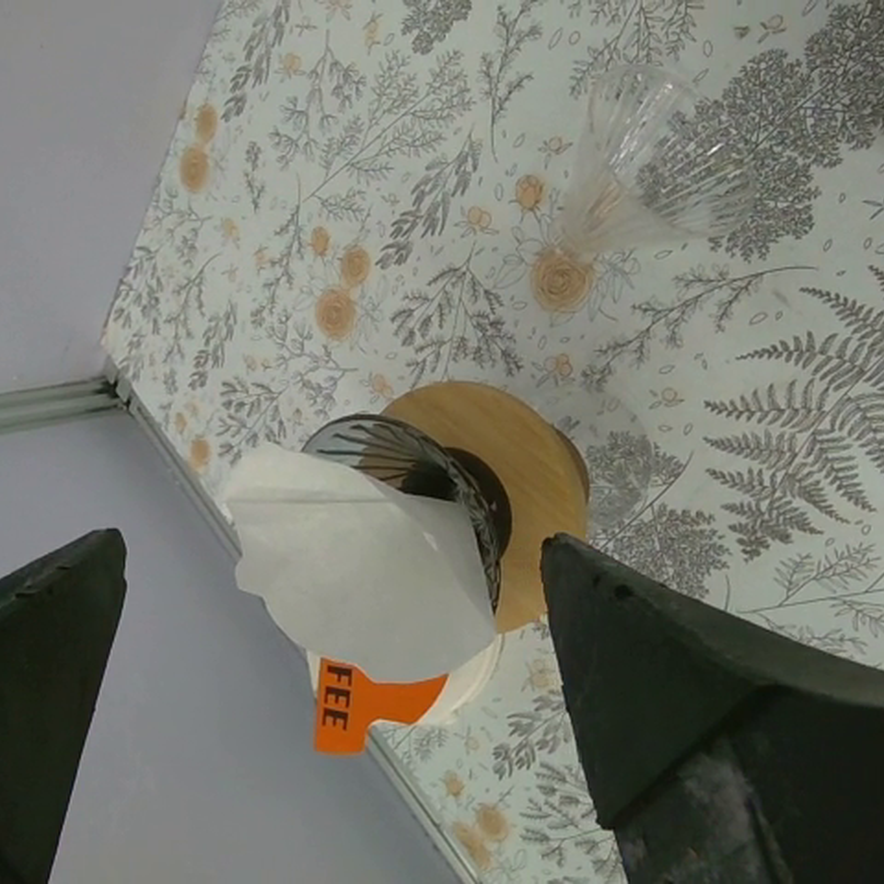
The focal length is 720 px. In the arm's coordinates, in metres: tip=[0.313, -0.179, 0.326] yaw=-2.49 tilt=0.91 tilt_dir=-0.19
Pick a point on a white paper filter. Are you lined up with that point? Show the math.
White paper filter: pixel (365, 569)
Going straight down, the gripper lands at: (719, 386)
Offset right in the picture ≈ -0.057 m
Offset up in the picture ≈ -0.050 m
Picture right, in the arm's axes = (cos(yaw), sin(yaw)) = (cos(-2.49), sin(-2.49)) = (-0.795, -0.606)
Picture up, in the arm's axes = (-sin(yaw), cos(yaw)) = (0.606, -0.795)
Move = offset right * picture right + offset up * picture up = -0.057 * (-0.795, -0.606) + (-0.050) * (0.606, -0.795) = (0.015, 0.074) m
New position = tip + move = (0.313, -0.179) + (0.015, 0.074) = (0.328, -0.105) m
Distance to move = sqrt(0.015^2 + 0.074^2) = 0.076 m
Lined up (within 0.02 m)? 0.076 >= 0.02, so no
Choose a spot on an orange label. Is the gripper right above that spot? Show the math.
Orange label: pixel (354, 700)
Going straight down, the gripper lands at: (719, 386)
Offset right in the picture ≈ -0.194 m
Offset up in the picture ≈ -0.242 m
Picture right, in the arm's axes = (cos(yaw), sin(yaw)) = (cos(-2.49), sin(-2.49)) = (-0.795, -0.606)
Picture up, in the arm's axes = (-sin(yaw), cos(yaw)) = (0.606, -0.795)
Move = offset right * picture right + offset up * picture up = -0.194 * (-0.795, -0.606) + (-0.242) * (0.606, -0.795) = (0.008, 0.310) m
New position = tip + move = (0.313, -0.179) + (0.008, 0.310) = (0.321, 0.131) m
Distance to move = sqrt(0.008^2 + 0.310^2) = 0.310 m
Lined up (within 0.02 m)? 0.310 >= 0.02, so no
